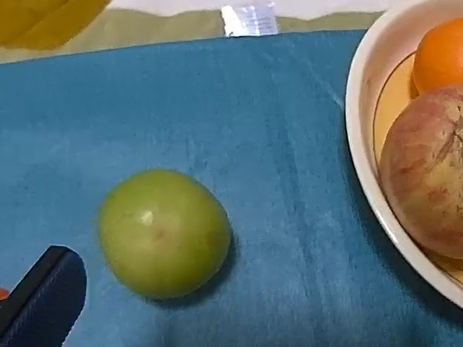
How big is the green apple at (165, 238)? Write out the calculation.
Physical span ~ 4.9 cm
Opposite edges: (127, 179), (198, 287)
Span in the image = sqrt((198 - 127)**2 + (287 - 179)**2) = 129 px
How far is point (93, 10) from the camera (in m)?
0.483
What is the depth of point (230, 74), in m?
0.255
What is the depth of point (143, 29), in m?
0.480
